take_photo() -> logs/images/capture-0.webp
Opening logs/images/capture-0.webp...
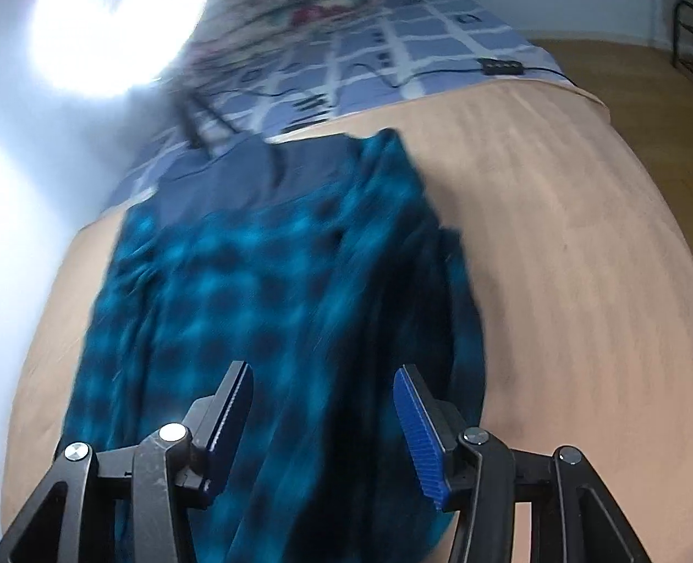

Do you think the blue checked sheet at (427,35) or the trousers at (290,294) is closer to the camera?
The trousers.
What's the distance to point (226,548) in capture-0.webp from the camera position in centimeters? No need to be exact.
17 centimeters.
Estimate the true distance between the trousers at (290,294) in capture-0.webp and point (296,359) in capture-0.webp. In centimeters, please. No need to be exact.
6 centimeters.
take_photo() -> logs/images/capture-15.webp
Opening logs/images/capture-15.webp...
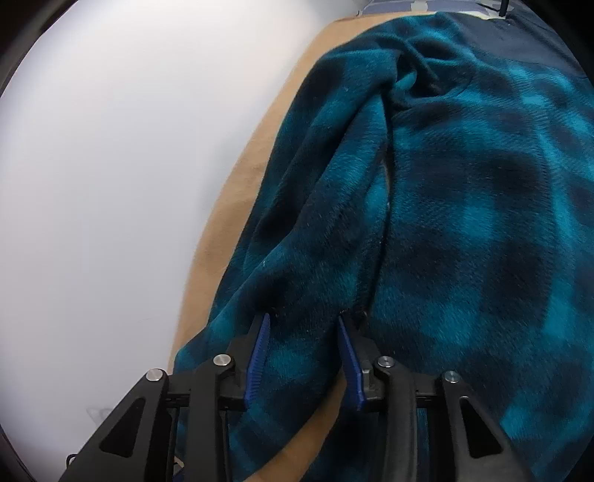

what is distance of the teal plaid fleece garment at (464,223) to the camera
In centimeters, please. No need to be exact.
9 centimeters.
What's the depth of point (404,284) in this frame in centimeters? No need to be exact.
11 centimeters.
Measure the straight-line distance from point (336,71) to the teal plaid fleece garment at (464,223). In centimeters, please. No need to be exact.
12 centimeters.
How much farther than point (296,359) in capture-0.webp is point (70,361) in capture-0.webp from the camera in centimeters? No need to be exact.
11 centimeters.
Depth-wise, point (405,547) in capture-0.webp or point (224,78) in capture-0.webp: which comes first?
Point (405,547) in capture-0.webp.
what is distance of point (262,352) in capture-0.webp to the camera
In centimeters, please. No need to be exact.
26 centimeters.
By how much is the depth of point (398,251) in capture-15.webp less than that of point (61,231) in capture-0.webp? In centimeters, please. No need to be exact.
43 centimeters.
